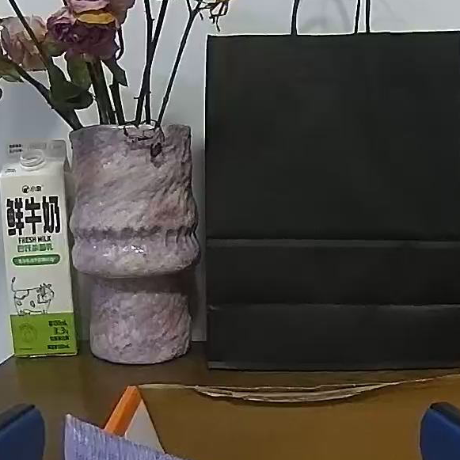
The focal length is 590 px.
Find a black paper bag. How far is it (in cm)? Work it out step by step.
Location: (337, 141)
Opposite edges: (336, 36), (336, 367)
Apparent size = 367 - 36 = 331 px
Real size ~ 32.4 cm
Distance = focal length * real size / apparent size = 590 * 32.4 / 331 = 57.8 cm
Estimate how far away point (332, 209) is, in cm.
55.7
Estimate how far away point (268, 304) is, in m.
0.573
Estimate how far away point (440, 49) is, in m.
0.513
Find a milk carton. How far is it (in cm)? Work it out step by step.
Location: (33, 176)
Opposite edges: (31, 143), (43, 355)
Apparent size = sqrt((43 - 31)**2 + (355 - 143)**2) = 212 px
Real size ~ 23.5 cm
Distance = focal length * real size / apparent size = 590 * 23.5 / 212 = 65.4 cm
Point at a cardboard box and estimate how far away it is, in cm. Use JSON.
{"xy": [341, 445], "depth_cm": 34.8}
